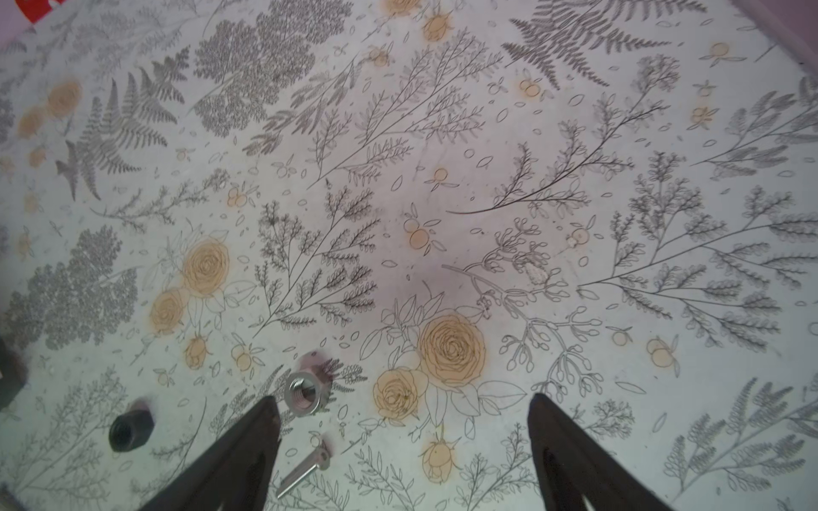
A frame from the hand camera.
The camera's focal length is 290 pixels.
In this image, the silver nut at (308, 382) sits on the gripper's left.
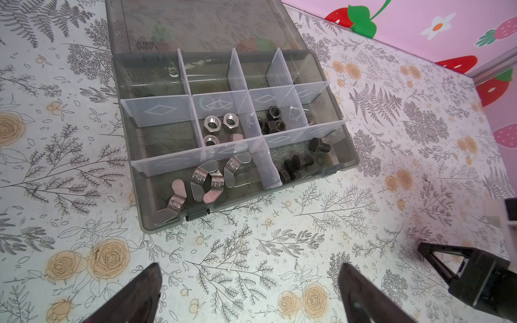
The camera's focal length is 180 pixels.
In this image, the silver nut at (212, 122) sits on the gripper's left.
